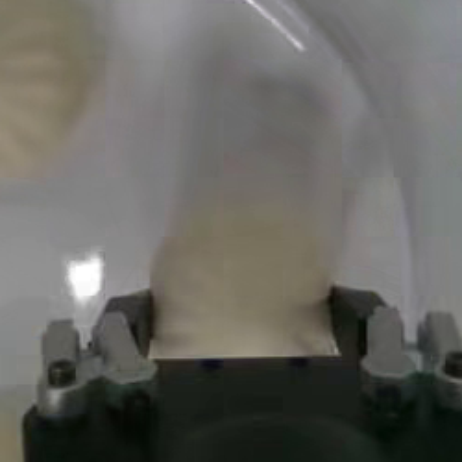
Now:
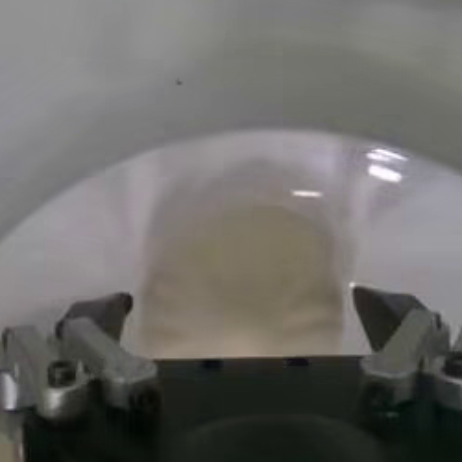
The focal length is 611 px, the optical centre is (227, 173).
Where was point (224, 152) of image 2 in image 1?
out of view
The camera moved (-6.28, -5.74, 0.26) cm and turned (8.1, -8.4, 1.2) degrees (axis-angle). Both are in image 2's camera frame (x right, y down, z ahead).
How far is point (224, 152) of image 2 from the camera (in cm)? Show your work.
Match in image 1: out of view, so can't triangulate
Depth ≈ 25.0 cm
